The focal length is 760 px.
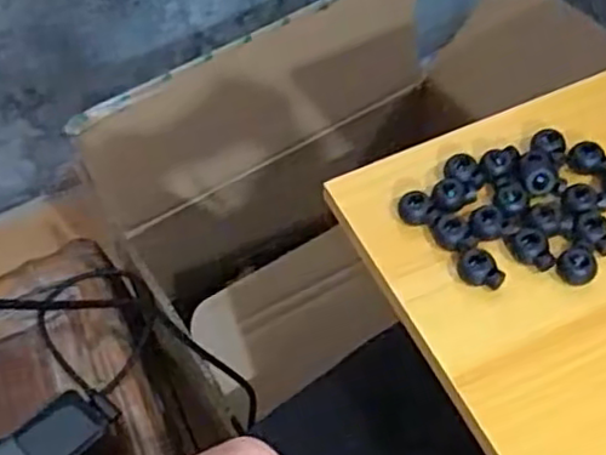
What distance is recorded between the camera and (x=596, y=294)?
361mm

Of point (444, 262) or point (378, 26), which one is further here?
point (378, 26)

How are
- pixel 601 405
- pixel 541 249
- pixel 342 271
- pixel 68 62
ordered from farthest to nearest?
pixel 68 62 > pixel 342 271 > pixel 541 249 > pixel 601 405

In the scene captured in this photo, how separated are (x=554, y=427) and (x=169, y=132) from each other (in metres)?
0.527

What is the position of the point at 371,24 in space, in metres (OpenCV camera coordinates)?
(0.073, -0.216, 0.812)

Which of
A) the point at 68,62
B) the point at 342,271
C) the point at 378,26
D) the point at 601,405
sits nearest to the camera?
the point at 601,405

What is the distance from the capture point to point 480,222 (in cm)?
37.8

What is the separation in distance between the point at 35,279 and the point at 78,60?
0.363 metres

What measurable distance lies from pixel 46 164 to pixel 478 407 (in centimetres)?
84.7

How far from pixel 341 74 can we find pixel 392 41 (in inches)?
2.67

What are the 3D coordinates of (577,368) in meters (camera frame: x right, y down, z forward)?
(0.121, 0.062, 0.339)

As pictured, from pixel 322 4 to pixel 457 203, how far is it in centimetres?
43.7

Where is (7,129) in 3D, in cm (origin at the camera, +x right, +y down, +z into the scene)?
(-38.6, -12.8, 98.3)

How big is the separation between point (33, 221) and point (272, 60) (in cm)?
49.7

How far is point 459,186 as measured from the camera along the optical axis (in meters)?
0.393

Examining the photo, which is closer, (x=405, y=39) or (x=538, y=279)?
(x=538, y=279)

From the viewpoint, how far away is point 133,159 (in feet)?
2.477

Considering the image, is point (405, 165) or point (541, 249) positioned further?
point (405, 165)

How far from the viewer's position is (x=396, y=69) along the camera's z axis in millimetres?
867

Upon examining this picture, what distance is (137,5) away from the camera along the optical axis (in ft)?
3.068

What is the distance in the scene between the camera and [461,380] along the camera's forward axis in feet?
1.105

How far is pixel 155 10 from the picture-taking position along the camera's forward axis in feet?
3.107

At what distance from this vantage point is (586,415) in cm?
32.6
